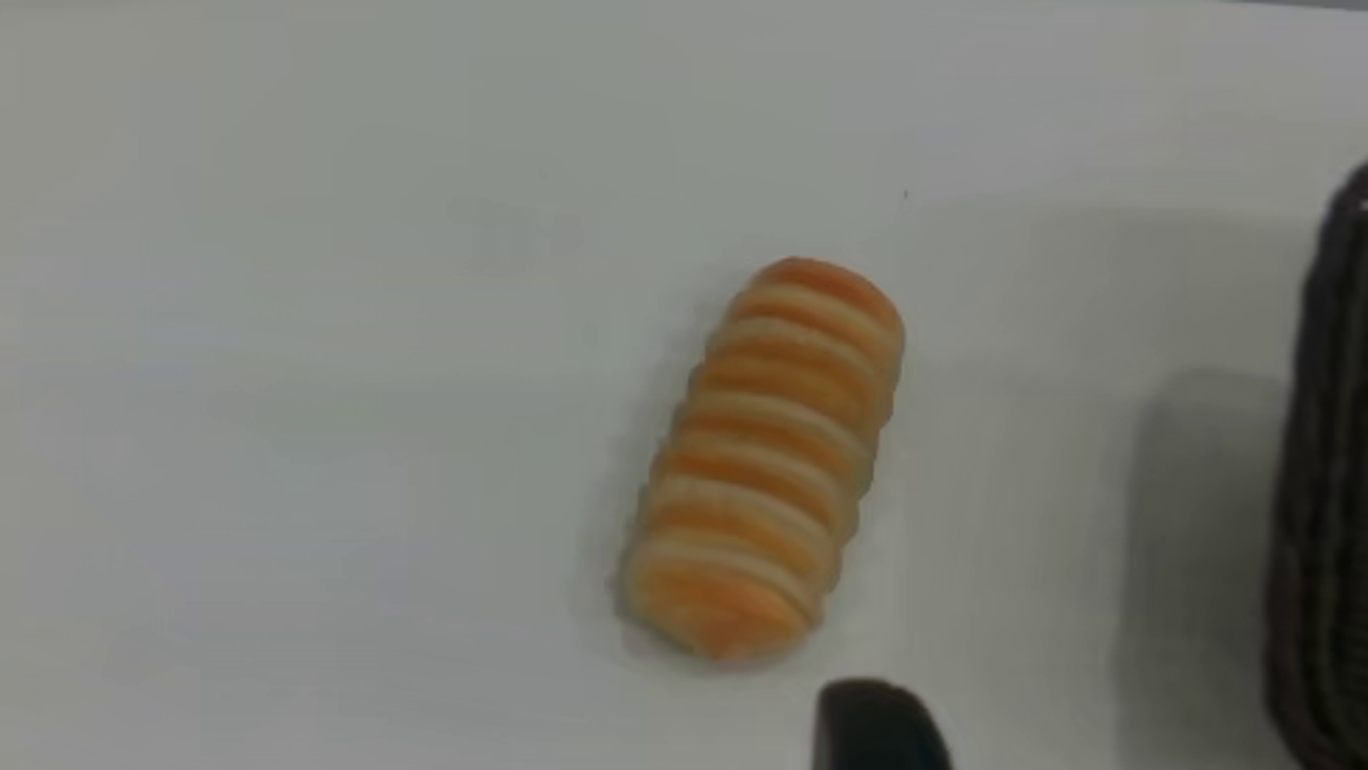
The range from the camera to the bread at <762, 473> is 20 in.
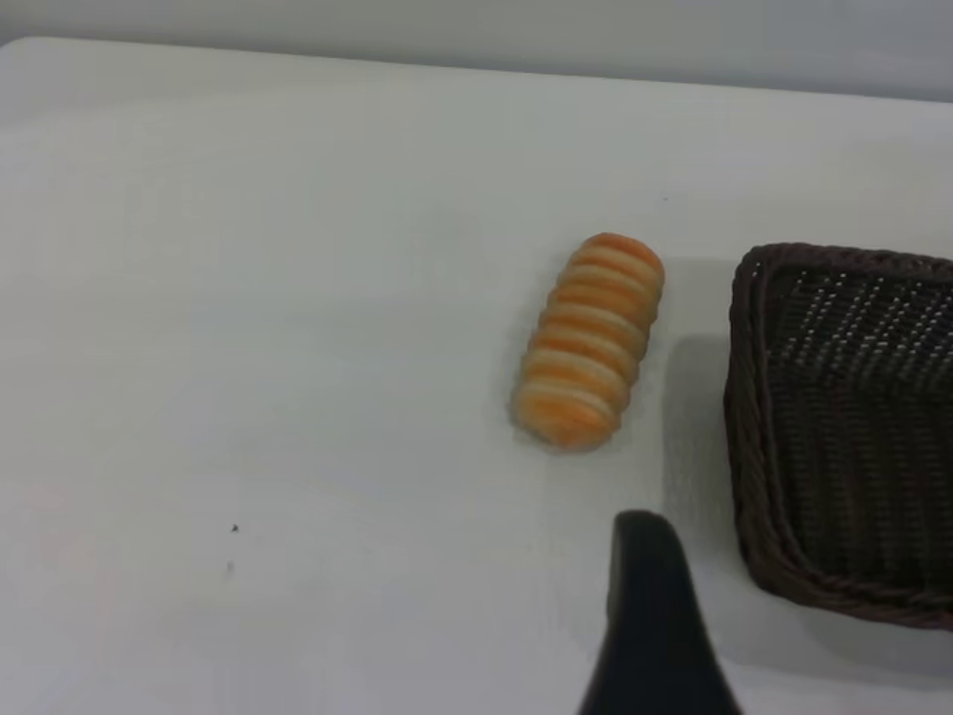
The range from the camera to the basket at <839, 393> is 21 in.
